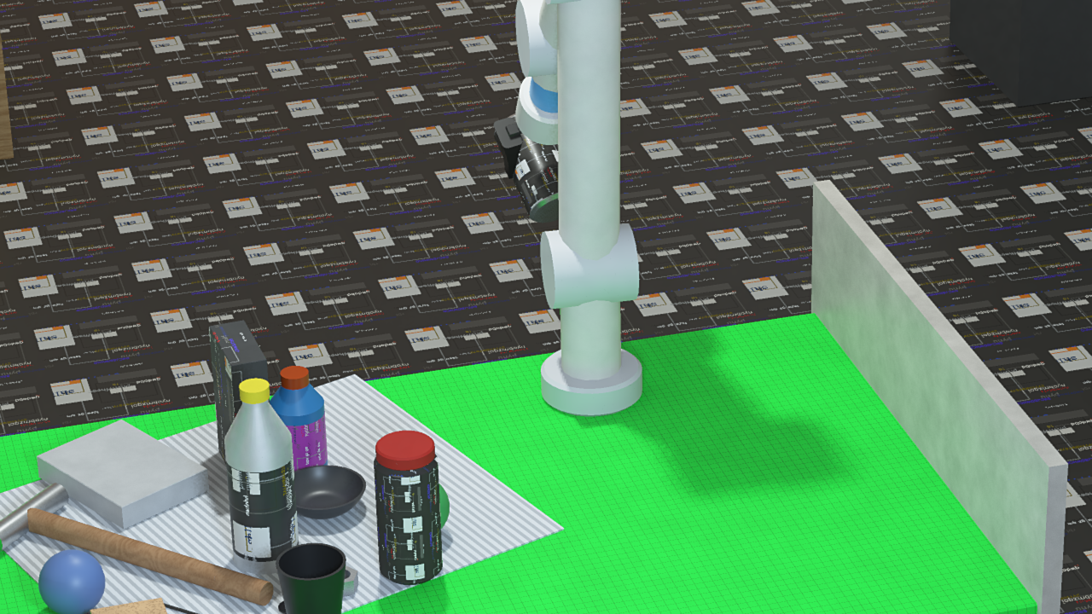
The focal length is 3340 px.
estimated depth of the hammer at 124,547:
343 centimetres
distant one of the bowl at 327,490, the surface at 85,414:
The surface at 85,414
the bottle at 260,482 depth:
337 centimetres
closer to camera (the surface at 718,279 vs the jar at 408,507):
The jar at 408,507
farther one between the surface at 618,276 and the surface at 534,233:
The surface at 534,233
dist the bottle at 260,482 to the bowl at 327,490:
19 centimetres
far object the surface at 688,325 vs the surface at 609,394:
The surface at 688,325
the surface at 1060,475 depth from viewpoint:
326 centimetres
